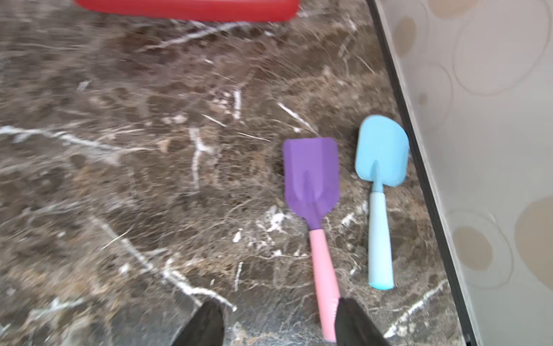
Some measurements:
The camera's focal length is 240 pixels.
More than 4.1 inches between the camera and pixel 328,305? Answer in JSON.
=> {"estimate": true}
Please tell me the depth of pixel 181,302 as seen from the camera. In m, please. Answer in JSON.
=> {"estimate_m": 0.243}
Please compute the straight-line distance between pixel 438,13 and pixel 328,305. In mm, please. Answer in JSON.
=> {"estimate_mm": 406}
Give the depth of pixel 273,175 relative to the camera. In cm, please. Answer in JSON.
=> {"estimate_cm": 29.4}
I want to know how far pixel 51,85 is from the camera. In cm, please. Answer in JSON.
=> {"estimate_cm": 27.1}
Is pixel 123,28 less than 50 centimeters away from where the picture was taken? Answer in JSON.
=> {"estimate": true}
